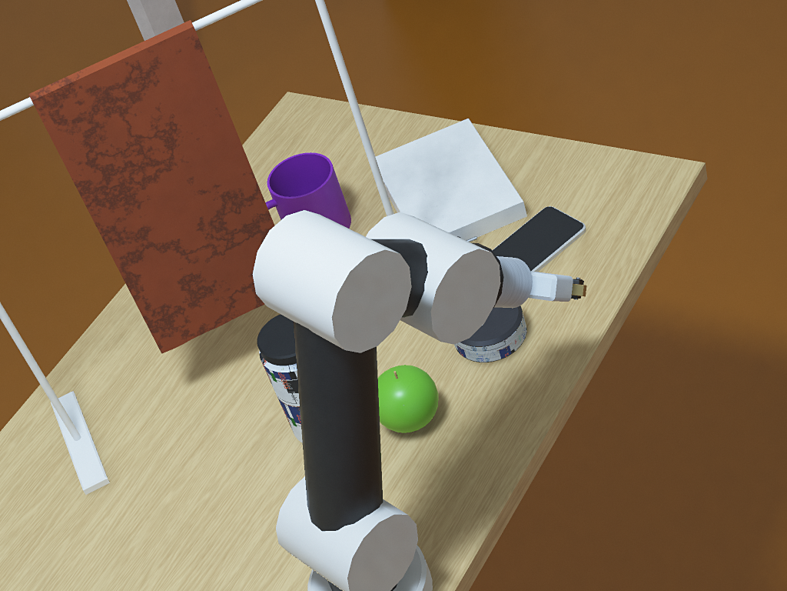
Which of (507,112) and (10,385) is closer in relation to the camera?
(10,385)

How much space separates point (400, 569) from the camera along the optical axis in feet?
4.76

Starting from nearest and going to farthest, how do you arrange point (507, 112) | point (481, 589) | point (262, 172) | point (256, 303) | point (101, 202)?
point (101, 202) → point (256, 303) → point (262, 172) → point (481, 589) → point (507, 112)

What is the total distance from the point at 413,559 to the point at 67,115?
0.56 meters

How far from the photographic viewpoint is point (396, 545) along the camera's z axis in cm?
143.1

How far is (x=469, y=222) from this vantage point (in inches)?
72.67

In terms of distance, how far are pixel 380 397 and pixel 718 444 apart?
3.635ft

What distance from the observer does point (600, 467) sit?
2.60 meters

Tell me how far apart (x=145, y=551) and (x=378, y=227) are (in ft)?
1.60

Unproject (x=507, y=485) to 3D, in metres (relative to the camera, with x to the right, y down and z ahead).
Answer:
(0.119, 0.198, 1.584)

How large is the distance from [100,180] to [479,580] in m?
1.19

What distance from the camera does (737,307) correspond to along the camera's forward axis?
9.127ft

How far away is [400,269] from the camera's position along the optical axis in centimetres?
128.4

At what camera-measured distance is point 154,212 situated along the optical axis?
161.8cm

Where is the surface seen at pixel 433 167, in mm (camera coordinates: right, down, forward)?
(50, -163, 1937)

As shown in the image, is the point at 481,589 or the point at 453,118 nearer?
the point at 481,589

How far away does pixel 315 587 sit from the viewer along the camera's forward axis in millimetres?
1508

